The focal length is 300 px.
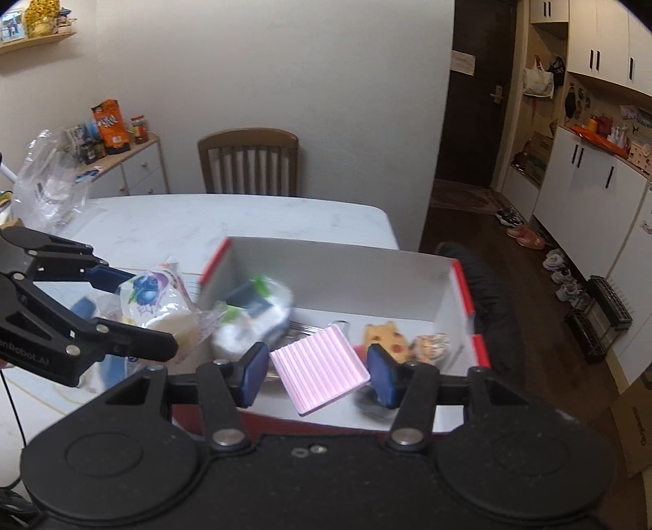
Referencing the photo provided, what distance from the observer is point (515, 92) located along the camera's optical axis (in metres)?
1.970

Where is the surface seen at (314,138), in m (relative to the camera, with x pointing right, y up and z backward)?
(-0.024, 0.592, -1.190)

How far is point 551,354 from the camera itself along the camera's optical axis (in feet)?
3.952

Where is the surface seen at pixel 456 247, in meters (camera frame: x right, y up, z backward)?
(0.243, 0.055, -0.500)

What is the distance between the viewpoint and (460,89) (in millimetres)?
2158

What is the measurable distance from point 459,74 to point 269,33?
2.064 metres

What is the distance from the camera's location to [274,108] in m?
1.112

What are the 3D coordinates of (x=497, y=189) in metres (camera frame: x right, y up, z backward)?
(1.807, 0.908, -2.609)

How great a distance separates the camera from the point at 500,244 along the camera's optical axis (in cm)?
199.7

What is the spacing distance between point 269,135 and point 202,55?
491mm

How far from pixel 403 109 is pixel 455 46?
1815 millimetres

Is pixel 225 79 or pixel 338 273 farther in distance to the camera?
pixel 225 79

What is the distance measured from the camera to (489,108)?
2.224 metres

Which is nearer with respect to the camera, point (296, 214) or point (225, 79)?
point (296, 214)

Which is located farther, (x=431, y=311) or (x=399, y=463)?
(x=431, y=311)

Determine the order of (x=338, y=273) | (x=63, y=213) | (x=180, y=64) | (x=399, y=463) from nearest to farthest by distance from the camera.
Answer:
(x=399, y=463), (x=338, y=273), (x=63, y=213), (x=180, y=64)

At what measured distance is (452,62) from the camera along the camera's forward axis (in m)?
2.002

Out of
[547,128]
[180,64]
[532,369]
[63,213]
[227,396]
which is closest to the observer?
[227,396]

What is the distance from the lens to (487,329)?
13.94 inches

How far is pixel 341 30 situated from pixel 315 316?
111.5cm

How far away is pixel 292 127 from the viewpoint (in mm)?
1163

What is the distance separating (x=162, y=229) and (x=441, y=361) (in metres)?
0.579

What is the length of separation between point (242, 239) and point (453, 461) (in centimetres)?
34.5
